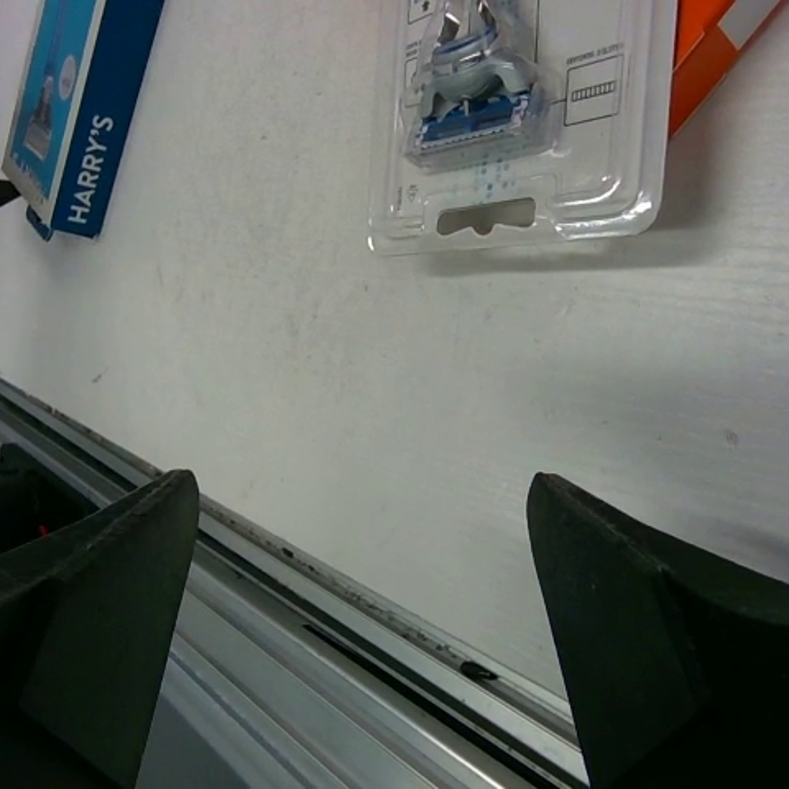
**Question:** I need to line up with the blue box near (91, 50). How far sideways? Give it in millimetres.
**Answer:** left: 166 millimetres

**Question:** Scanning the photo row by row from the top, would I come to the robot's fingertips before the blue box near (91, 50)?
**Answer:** no

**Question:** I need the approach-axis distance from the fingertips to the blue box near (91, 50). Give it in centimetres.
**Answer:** 33.7 centimetres

